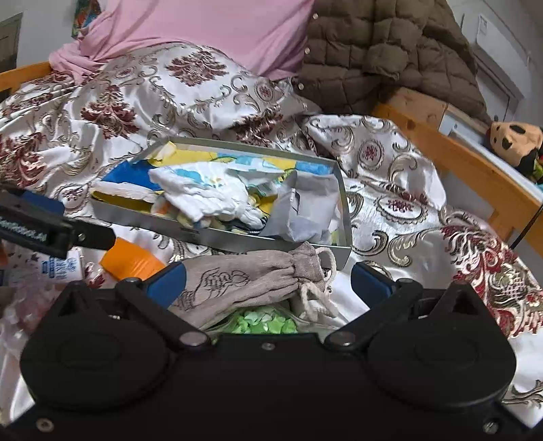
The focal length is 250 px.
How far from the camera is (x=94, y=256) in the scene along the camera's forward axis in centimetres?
26.4

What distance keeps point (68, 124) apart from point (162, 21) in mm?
583

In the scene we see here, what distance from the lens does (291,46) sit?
85.6cm

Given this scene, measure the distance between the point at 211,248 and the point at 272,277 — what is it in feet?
0.41

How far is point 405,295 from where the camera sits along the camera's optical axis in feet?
0.26

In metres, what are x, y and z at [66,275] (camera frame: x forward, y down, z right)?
(0.226, 0.067, -0.258)

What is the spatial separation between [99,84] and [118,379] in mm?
855

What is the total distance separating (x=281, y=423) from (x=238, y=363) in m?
0.02

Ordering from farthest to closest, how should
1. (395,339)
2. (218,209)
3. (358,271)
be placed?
(218,209) → (358,271) → (395,339)

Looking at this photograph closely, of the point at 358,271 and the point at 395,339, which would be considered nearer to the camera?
the point at 395,339

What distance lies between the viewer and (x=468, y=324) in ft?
0.18

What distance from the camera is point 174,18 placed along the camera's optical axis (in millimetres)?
677

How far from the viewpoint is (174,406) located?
3.7 centimetres

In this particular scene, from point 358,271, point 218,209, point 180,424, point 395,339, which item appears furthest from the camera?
point 218,209

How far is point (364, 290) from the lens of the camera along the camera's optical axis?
11.8 cm

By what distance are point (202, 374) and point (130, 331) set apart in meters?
0.02

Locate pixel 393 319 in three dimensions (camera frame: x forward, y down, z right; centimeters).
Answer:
(6.8, 3.0, 3.6)

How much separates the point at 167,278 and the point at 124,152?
476 mm

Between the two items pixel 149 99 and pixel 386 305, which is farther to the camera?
pixel 149 99

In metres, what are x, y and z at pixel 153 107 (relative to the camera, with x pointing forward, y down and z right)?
(0.532, -0.281, -0.307)

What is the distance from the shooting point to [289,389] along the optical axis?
44mm

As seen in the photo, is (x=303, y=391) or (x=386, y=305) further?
(x=386, y=305)

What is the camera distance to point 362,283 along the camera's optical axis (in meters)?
0.12
